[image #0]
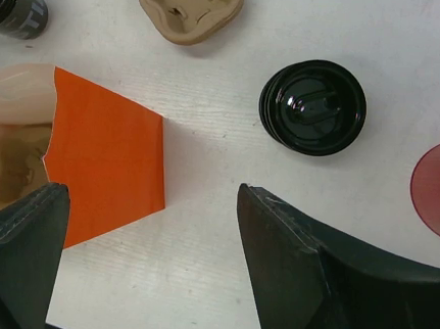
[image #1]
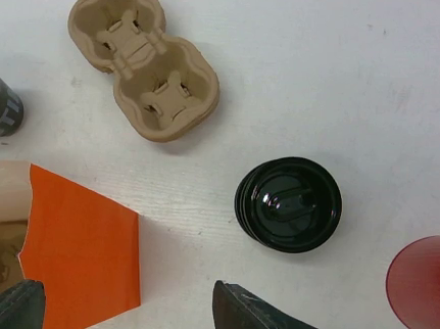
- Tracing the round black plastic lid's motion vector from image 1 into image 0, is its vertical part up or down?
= up
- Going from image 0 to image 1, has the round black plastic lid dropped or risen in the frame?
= dropped
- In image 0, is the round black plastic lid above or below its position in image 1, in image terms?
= above
